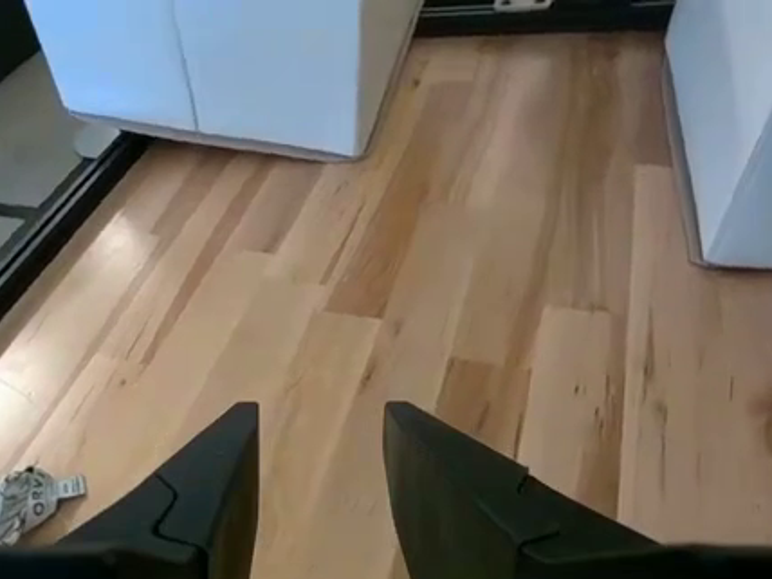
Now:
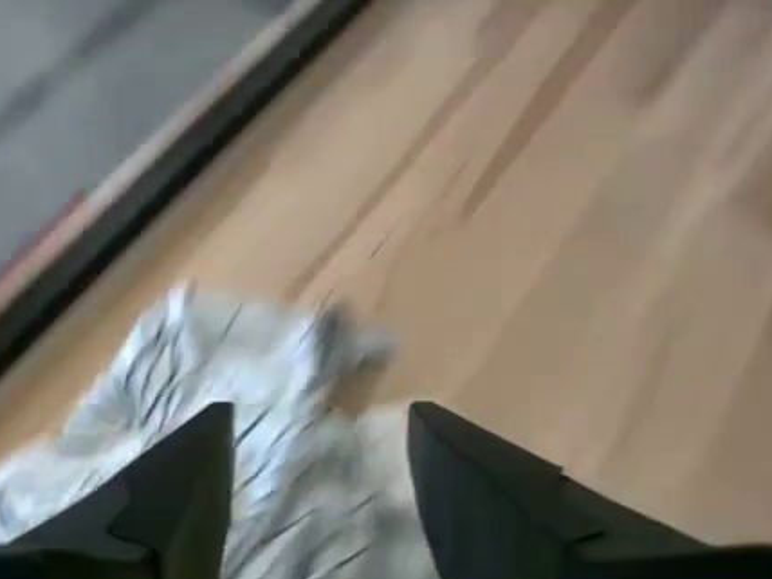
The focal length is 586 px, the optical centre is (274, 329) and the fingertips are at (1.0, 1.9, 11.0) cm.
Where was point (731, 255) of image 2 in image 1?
[329, 345]
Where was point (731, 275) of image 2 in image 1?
[330, 359]
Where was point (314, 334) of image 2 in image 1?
[9, 487]
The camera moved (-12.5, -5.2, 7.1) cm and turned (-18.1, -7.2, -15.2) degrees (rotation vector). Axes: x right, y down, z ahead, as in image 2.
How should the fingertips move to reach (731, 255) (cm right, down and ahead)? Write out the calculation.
Same point in image 1: (329, 345)
Lens distortion: small
Without the rotation = (329, 345) rotated by (18.1, 7.2, 15.2) degrees = (427, 181)
Disparity in x = 427 - 731 = -304 px
Pixels from centre = 427 - 274 = 153 px
Depth = (focal length * move right - pixels from centre * move ahead) / disparity = (586 * (-12.5) - 153 * 7.1) / (-304) = (-7325 - 1086.3) / (-304) = -8411.3 / (-304) = 27.7 cm
Right of the camera ~ 21.9 cm
Down from the camera ~ -3.6 cm
Offset = (right, down, depth) - fingertips = (21.9, -3.6, 27.7) - (1.0, 1.9, 11.0) = (20.9, -5.5, 16.7) cm
Between the fingers? no
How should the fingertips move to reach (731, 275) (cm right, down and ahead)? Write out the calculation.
Same point in image 1: (330, 359)
Lens distortion: small
Without the rotation = (330, 359) rotated by (18.1, 7.2, 15.2) degrees = (423, 196)
Disparity in x = 423 - 731 = -308 px
Pixels from centre = 423 - 274 = 149 px
Depth = (focal length * move right - pixels from centre * move ahead) / disparity = (586 * (-12.5) - 149 * 7.1) / (-308) = (-7325 - 1057.9) / (-308) = -8382.9 / (-308) = 27.2 cm
Right of the camera ~ 21.5 cm
Down from the camera ~ -2.6 cm
Offset = (right, down, depth) - fingertips = (21.5, -2.6, 27.2) - (1.0, 1.9, 11.0) = (20.5, -4.5, 16.2) cm
Between the fingers? no
